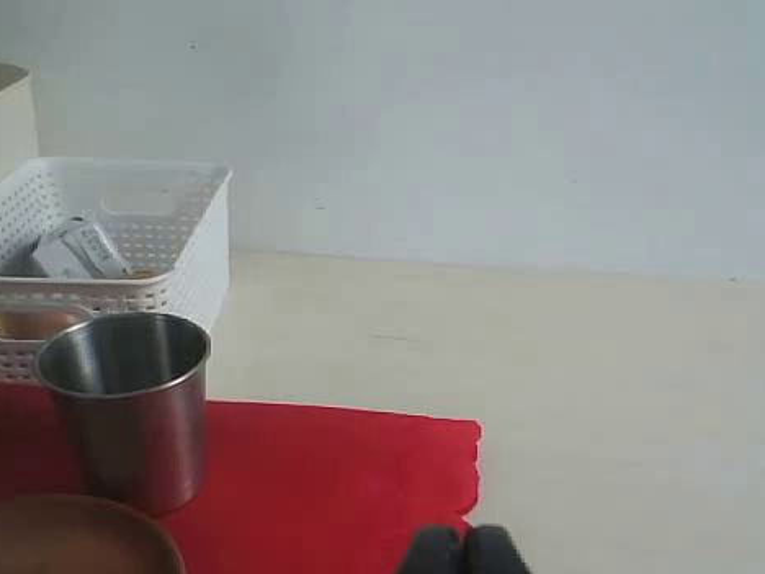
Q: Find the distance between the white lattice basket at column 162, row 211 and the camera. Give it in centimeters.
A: Looks like 62.6 cm.
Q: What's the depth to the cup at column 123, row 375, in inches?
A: 16.4 in, roughly.
